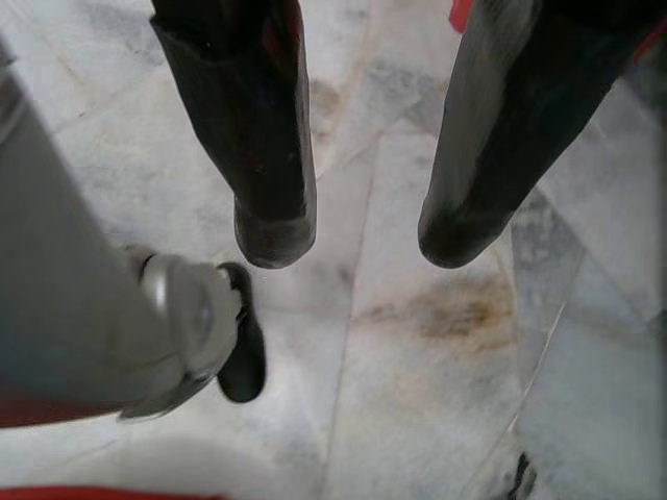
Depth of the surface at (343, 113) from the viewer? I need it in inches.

roughly 26.0 inches

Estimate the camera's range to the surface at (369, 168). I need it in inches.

roughly 25.4 inches

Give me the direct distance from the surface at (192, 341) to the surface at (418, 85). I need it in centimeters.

roughly 58.9 centimeters

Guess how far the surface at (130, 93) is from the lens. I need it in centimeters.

roughly 63.3 centimeters

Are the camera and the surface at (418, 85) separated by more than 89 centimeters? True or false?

false

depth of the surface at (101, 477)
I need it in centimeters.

roughly 52.6 centimeters

